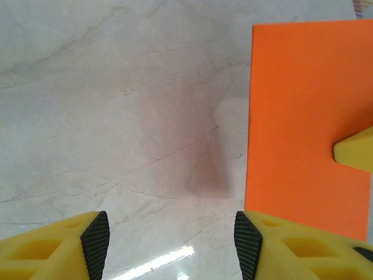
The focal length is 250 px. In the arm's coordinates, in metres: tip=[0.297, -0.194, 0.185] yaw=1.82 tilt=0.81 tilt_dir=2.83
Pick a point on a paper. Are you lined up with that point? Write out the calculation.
Paper: pixel (307, 118)
Spot straight below the gripper: (84, 198)
Offset right in the picture ≈ 0.142 m
Offset up in the picture ≈ 0.065 m
Picture right, in the arm's axes = (cos(yaw), sin(yaw)) = (cos(1.82), sin(1.82)) = (-0.247, 0.969)
Picture up, in the arm's axes = (-sin(yaw), cos(yaw)) = (-0.969, -0.247)
Move = offset right × picture right + offset up × picture up = 0.142 × (-0.247, 0.969) + 0.065 × (-0.969, -0.247) = (-0.098, 0.122) m
New position = tip + move = (0.297, -0.194) + (-0.098, 0.122) = (0.199, -0.072) m
Distance to move = √((-0.098)² + 0.122²) = 0.156 m
Lined up (within 0.02 m)? 0.156 ≥ 0.02, so no
